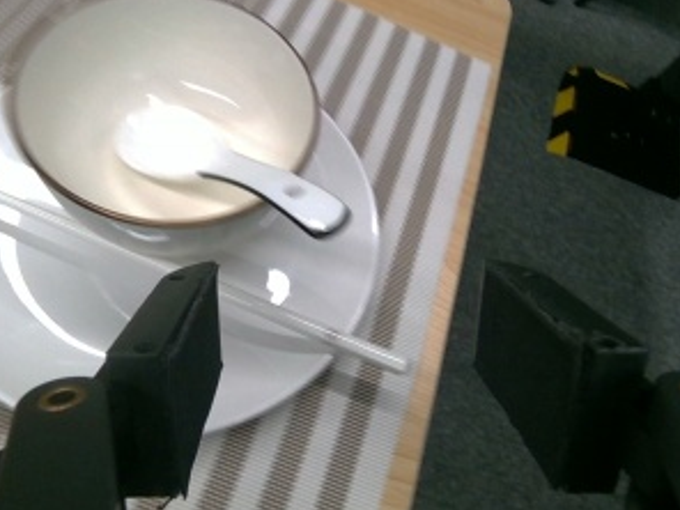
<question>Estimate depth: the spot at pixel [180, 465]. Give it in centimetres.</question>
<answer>7.1 cm</answer>
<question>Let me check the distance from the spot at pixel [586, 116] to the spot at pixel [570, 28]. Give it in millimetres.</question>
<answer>336 mm</answer>
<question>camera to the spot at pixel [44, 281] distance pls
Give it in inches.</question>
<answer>8.3 in</answer>
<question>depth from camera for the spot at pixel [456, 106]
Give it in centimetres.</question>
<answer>32.3 cm</answer>
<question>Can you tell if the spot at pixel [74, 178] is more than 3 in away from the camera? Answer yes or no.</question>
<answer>yes</answer>
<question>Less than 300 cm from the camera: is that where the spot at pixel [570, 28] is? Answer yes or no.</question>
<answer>yes</answer>
